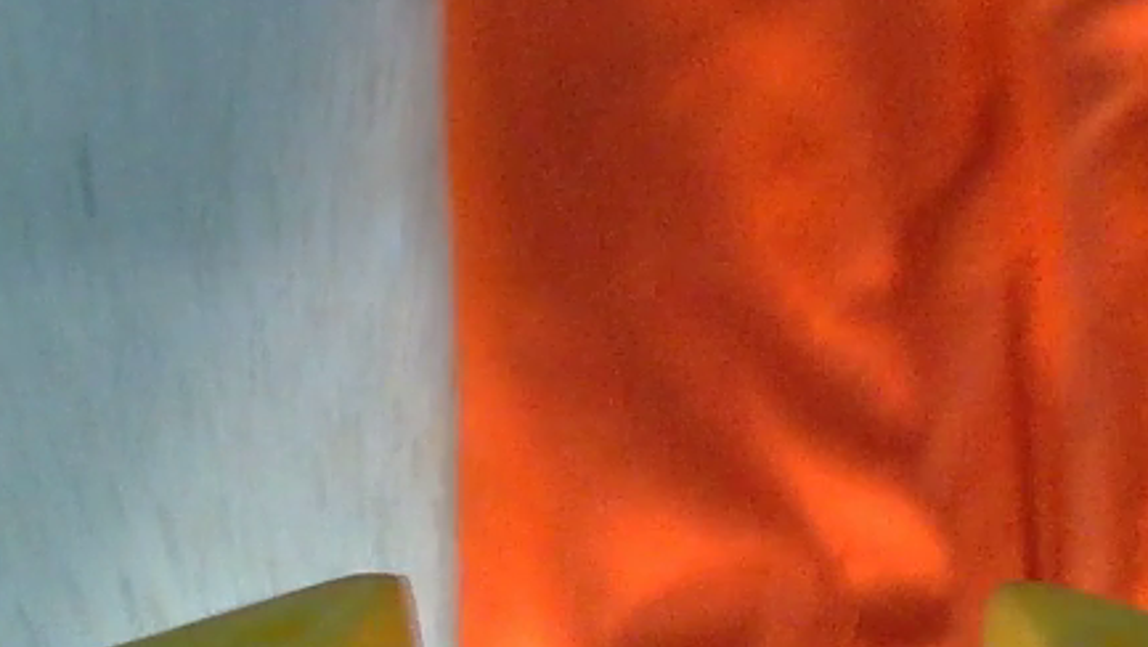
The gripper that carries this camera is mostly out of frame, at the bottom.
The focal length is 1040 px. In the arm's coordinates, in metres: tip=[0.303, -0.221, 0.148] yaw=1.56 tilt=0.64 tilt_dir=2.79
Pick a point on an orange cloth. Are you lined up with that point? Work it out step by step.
Orange cloth: at (889, 279)
Where the gripper would land if lowered straight down: (546, 495)
Gap right in the image ≈ 0.077 m
Gap up in the image ≈ 0.049 m
Image right, in the arm's axes = (cos(yaw), sin(yaw)) = (cos(1.56), sin(1.56)) = (0.011, 1.000)
Image up, in the arm's axes = (-sin(yaw), cos(yaw)) = (-1.000, 0.011)
Move = gap right × image right + gap up × image up = 0.077 × (0.011, 1.000) + 0.049 × (-1.000, 0.011) = (-0.048, 0.078) m
Target = tip + move = (0.303, -0.221) + (-0.048, 0.078) = (0.255, -0.143) m
Distance to move = √((-0.048)² + 0.078²) = 0.092 m
Lined up (within 0.02 m)? 0.092 ≥ 0.02, so no
